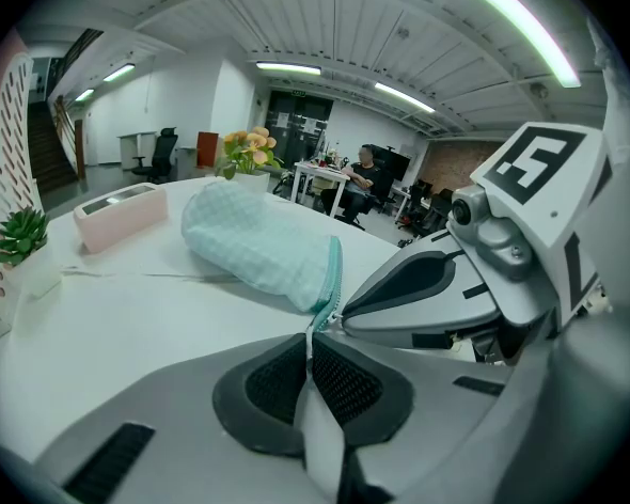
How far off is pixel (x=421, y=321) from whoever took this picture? about 7.7 cm
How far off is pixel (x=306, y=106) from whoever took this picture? about 356.6 cm
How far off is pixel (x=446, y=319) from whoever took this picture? about 6.9 cm
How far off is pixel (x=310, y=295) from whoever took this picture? about 13.2 cm
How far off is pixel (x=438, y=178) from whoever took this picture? about 346.3 cm
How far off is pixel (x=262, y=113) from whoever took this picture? about 351.2 cm
